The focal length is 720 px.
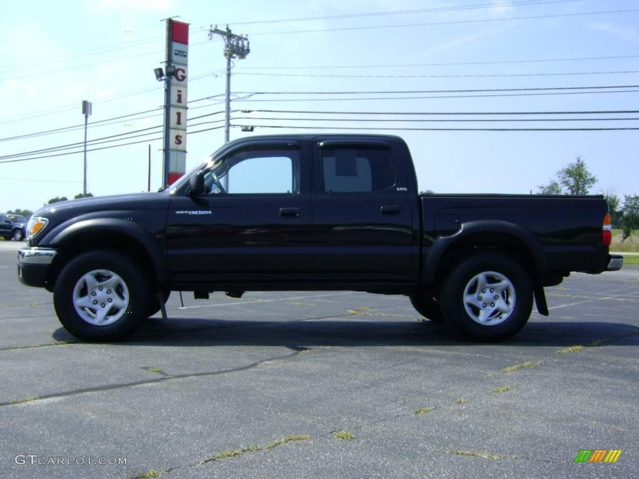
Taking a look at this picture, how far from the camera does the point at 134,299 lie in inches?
273

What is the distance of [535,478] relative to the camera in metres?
3.35

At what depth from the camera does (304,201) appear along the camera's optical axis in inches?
281

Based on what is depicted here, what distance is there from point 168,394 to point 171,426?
0.76 m

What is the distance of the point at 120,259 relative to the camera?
6992mm

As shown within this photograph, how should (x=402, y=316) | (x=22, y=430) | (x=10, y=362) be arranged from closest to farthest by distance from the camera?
(x=22, y=430) → (x=10, y=362) → (x=402, y=316)

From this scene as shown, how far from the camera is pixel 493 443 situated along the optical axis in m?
3.85

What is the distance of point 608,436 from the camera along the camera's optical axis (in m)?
4.01

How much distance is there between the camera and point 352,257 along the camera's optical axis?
23.3ft

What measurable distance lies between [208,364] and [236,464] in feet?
7.99

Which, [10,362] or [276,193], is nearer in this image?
[10,362]

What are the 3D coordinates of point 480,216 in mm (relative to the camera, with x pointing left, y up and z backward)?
(-1602, 233, -7156)

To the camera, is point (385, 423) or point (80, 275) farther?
point (80, 275)

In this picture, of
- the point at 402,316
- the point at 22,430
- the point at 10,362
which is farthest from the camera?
the point at 402,316

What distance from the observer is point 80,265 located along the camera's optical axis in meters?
6.94

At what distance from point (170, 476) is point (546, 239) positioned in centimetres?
502

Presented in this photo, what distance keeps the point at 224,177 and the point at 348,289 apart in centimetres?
169

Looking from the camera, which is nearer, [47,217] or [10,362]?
[10,362]

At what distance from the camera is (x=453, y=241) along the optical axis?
7.11 m

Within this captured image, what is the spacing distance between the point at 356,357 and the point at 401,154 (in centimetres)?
228

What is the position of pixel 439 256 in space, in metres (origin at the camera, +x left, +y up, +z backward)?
(-1.19, -0.17, -7.11)

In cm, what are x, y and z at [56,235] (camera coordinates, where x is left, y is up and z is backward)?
(254, 4, -694)

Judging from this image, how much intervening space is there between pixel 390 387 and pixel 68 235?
3.58 m
